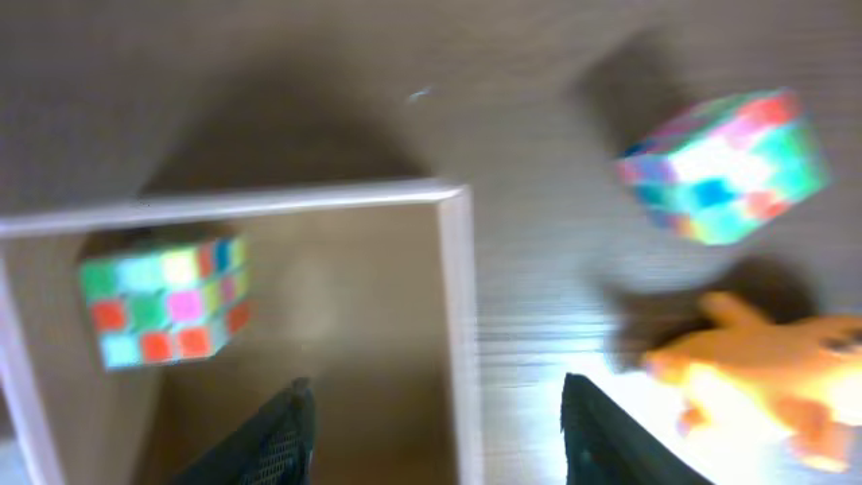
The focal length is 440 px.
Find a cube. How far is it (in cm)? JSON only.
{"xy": [166, 291], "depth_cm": 21.5}
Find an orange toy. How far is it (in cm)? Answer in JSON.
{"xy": [758, 372], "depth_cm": 24.6}
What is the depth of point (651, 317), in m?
0.294
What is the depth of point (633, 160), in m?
0.258
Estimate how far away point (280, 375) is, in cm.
28.7
